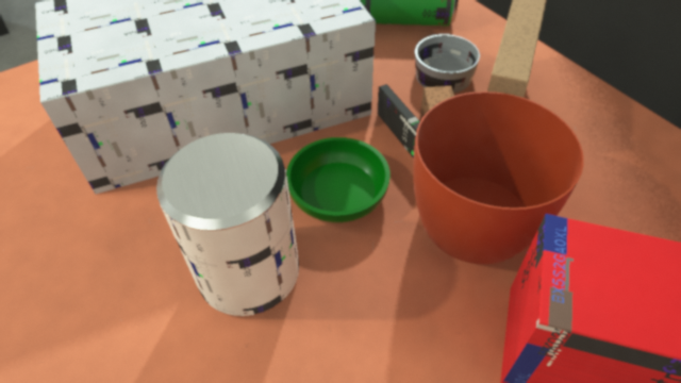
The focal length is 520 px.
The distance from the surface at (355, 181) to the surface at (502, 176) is 5 inches.
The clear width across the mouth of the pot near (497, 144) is 4 inches.
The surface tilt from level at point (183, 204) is 0°.
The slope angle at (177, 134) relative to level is 90°.
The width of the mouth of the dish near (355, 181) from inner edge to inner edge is 3 inches.
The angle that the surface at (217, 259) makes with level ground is 90°.
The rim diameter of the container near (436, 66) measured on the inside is 2 inches.
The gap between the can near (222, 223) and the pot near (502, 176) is 3 inches.
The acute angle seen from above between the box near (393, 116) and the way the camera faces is 25°.
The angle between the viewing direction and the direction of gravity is 40°.
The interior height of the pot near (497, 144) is 3 inches.
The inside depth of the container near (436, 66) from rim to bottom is 1 inch.
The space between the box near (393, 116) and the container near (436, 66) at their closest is 2 inches.
